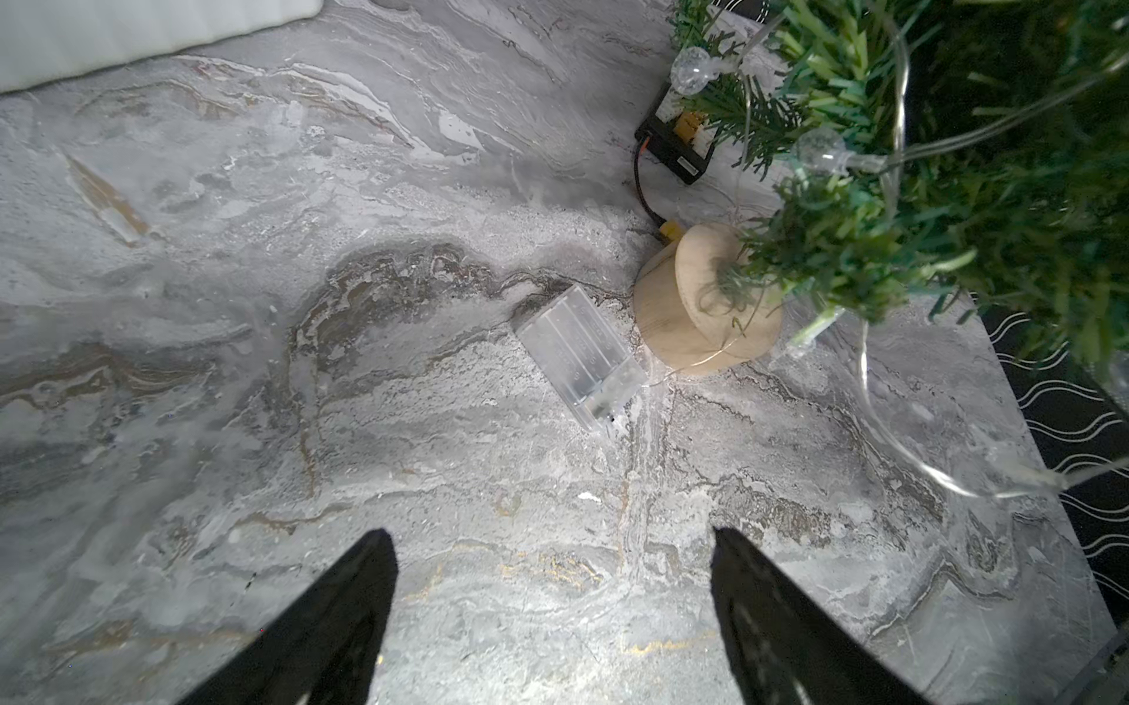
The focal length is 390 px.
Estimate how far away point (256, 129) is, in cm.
22.6
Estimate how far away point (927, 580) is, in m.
0.332
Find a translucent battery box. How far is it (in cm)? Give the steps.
Position in the image: (578, 351)
Endpoints: (545, 307), (621, 409)
Apparent size = √((621 - 545)² + (409 - 307)²) = 127 px
True size ≈ 7.6 cm
Depth = focal length × true size / apparent size = 390 × 7.6 / 127 = 23.3 cm
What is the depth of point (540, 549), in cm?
22.1
